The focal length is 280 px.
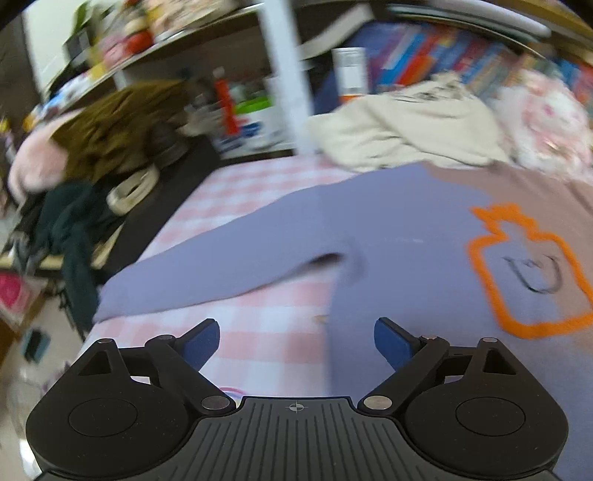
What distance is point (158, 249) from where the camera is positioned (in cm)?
33.7

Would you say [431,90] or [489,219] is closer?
[489,219]

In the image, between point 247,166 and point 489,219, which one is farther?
point 247,166

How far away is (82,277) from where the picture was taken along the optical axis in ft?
1.043

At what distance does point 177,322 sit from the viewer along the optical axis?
9.36 inches

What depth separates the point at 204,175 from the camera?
1.582 feet

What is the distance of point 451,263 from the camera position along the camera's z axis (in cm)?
21.9

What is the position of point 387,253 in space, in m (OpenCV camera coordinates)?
(0.080, -0.001, 0.240)

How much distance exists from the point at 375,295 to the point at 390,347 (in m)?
0.097

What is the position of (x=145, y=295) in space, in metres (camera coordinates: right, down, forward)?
(-0.167, 0.045, 0.270)

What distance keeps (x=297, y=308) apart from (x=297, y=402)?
0.167m

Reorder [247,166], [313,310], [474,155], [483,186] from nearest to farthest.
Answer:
[313,310]
[483,186]
[474,155]
[247,166]

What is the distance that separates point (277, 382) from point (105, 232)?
0.375m

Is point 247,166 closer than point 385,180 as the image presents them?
No

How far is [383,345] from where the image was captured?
0.407 ft

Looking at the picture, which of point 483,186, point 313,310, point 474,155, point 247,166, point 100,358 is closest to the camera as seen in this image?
point 100,358

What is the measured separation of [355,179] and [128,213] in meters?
0.347

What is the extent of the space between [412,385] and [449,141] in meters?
0.416

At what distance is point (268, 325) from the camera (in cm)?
21.9

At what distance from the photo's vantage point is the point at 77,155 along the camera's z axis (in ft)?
1.150

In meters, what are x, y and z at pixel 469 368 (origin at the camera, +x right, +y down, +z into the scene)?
(0.054, 0.036, 0.070)

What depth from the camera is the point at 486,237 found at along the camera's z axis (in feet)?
0.760

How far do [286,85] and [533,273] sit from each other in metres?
0.429
